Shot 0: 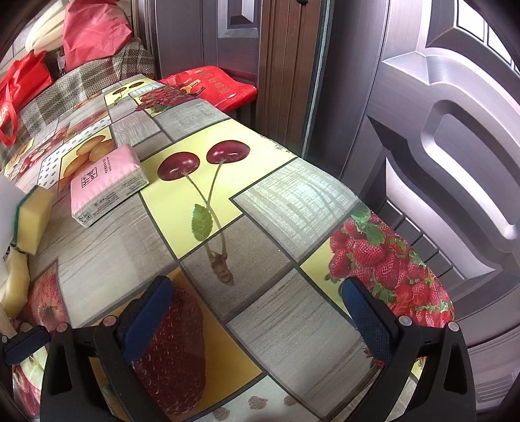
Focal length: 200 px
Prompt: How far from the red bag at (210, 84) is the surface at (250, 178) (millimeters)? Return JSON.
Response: {"answer_mm": 554}

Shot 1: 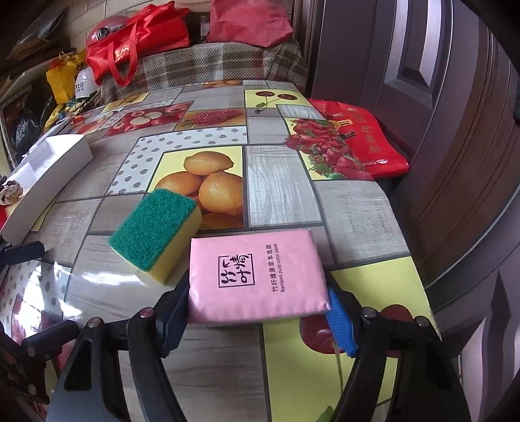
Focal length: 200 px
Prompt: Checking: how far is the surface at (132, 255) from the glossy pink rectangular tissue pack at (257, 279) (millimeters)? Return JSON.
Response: {"answer_mm": 74}

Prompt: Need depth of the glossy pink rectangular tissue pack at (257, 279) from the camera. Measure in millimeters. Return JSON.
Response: {"answer_mm": 94}

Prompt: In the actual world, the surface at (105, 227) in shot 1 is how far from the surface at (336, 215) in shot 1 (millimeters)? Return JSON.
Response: {"answer_mm": 202}

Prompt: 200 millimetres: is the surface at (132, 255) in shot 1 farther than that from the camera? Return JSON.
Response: {"answer": false}

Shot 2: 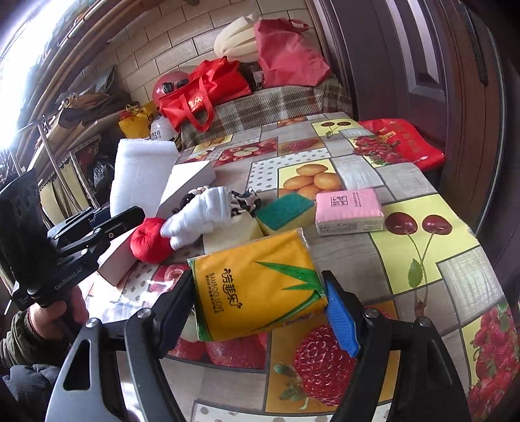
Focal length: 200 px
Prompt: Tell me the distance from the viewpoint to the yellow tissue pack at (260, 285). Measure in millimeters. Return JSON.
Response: {"answer_mm": 98}

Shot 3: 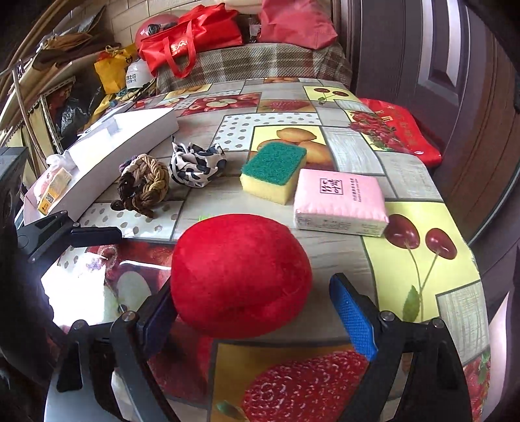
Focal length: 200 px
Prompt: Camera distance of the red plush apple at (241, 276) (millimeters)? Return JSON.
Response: {"answer_mm": 76}

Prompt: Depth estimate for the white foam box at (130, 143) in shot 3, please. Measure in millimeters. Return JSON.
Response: {"answer_mm": 222}

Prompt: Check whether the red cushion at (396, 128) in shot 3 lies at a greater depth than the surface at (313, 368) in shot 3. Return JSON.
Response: {"answer": true}

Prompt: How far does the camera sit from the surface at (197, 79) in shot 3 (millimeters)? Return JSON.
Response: {"answer_mm": 595}

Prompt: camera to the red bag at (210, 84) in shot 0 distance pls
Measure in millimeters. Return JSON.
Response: {"answer_mm": 538}

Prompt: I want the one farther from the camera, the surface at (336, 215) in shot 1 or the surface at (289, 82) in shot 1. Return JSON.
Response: {"answer": "surface at (289, 82) in shot 1"}

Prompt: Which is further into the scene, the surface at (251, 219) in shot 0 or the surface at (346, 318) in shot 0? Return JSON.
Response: {"answer": "surface at (251, 219) in shot 0"}

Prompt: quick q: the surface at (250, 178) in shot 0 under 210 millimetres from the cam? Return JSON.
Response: {"answer": true}

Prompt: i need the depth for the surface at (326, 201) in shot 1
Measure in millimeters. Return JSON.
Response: {"answer_mm": 160}

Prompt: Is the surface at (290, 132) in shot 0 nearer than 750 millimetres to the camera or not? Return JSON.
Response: {"answer": true}

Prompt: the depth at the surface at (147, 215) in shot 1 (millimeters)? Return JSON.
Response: {"answer_mm": 118}

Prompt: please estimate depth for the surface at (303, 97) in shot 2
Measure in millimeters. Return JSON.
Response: {"answer_mm": 622}

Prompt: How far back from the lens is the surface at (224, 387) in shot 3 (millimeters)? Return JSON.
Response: {"answer_mm": 86}

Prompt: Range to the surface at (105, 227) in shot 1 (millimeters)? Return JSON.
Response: {"answer_mm": 142}

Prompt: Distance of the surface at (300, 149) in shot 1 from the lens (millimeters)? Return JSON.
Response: {"answer_mm": 214}

